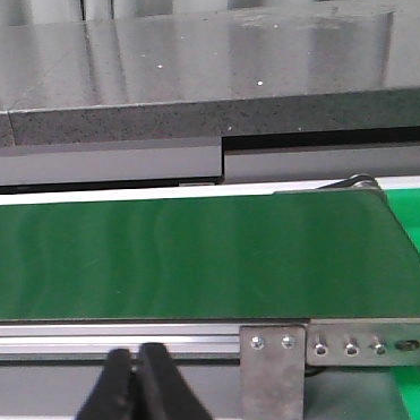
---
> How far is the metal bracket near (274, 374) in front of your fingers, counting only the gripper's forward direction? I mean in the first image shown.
roughly 15.2 cm
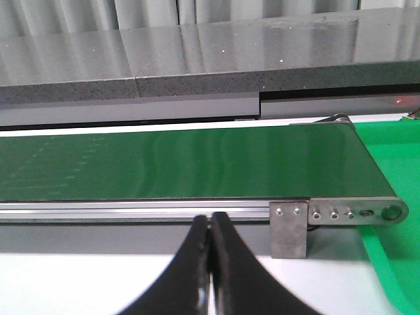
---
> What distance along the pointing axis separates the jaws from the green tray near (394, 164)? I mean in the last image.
roughly 28.8 cm
